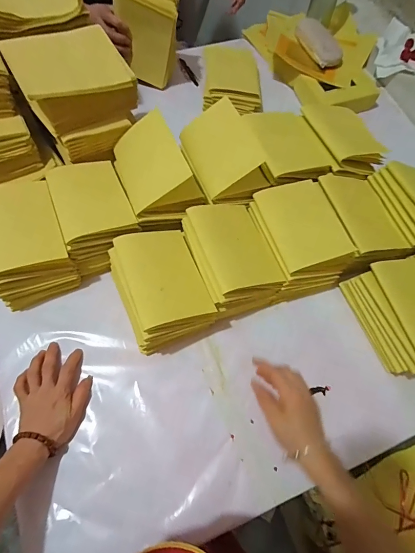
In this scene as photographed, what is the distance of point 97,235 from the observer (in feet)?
1.646

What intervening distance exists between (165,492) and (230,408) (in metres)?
0.143

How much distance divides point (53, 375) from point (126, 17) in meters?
0.717

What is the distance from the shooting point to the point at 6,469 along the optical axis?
0.402 metres

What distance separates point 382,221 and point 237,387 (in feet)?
1.283

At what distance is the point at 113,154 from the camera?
1.953 feet

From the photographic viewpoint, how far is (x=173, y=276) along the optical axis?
1.595 ft

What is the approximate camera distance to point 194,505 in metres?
0.443

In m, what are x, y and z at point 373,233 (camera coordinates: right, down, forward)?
(0.298, -0.077, 0.584)

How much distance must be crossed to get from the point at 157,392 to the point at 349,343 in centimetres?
33.5

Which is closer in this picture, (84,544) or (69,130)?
(84,544)

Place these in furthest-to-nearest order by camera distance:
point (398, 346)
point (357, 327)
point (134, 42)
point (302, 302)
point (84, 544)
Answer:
point (134, 42) → point (302, 302) → point (357, 327) → point (398, 346) → point (84, 544)

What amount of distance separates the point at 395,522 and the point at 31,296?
2.859 ft

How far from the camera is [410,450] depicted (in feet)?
2.462

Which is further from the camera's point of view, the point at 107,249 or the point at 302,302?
the point at 302,302

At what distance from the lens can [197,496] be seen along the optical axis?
0.449 metres

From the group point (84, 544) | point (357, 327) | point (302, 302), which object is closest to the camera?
point (84, 544)

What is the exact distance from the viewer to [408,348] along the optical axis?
1.604 feet

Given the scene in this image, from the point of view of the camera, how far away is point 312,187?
568 mm

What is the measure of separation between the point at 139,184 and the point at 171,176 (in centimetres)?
6.2

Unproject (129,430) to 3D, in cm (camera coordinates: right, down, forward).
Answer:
(-11.8, 23.3, 49.3)

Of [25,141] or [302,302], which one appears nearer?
[25,141]

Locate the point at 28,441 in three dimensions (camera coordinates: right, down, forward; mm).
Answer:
(-241, 223, 440)
